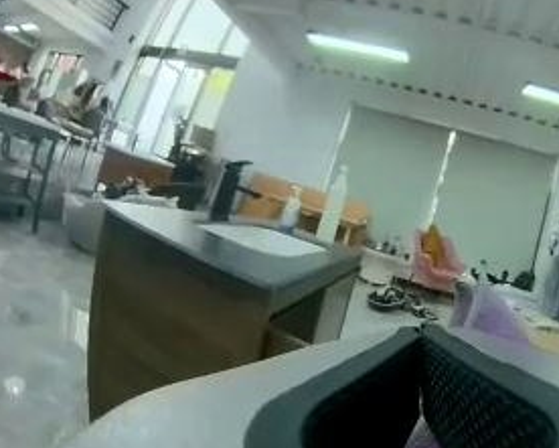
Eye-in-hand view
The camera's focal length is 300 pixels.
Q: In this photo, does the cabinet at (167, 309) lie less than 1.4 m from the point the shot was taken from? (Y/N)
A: Y
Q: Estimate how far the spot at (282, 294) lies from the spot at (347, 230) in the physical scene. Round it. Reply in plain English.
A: Best guess: 3.4 m.
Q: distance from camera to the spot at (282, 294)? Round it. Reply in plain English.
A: It's roughly 0.6 m from the lens.
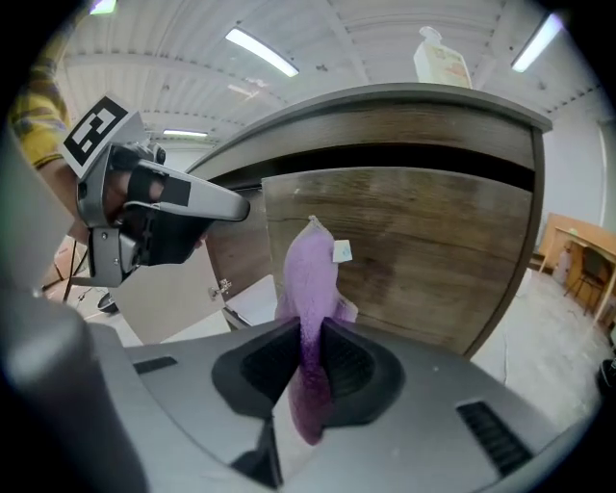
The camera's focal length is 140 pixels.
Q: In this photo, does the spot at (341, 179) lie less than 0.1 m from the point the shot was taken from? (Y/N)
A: N
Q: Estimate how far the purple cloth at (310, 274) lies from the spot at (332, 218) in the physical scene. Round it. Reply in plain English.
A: Best guess: 0.1 m.
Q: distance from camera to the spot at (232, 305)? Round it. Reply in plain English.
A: It's roughly 0.6 m from the lens.
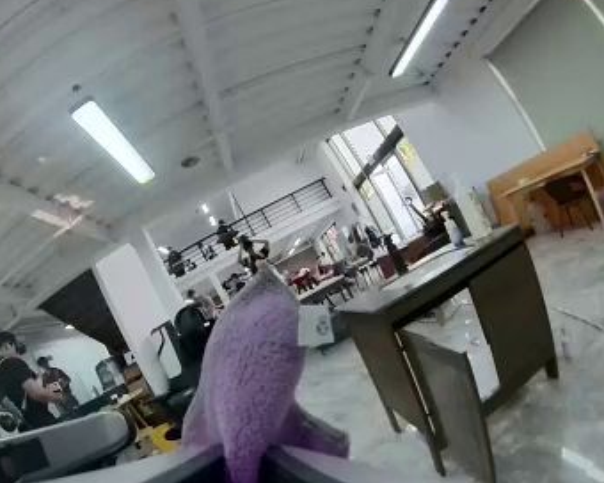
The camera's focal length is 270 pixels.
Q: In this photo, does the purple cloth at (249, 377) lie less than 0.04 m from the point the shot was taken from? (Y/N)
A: N
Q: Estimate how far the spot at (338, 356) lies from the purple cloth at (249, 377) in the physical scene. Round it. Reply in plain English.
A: Best guess: 3.1 m.
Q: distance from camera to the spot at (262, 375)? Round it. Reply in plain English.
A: It's roughly 0.1 m from the lens.
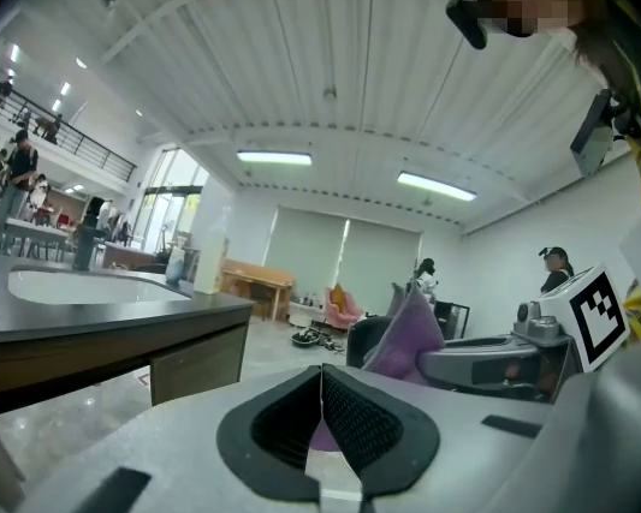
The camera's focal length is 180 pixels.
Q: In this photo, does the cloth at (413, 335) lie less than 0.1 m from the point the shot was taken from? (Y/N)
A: N
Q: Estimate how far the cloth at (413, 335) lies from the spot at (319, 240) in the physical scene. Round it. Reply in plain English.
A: Best guess: 4.0 m.
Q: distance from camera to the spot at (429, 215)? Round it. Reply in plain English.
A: It's roughly 3.8 m from the lens.
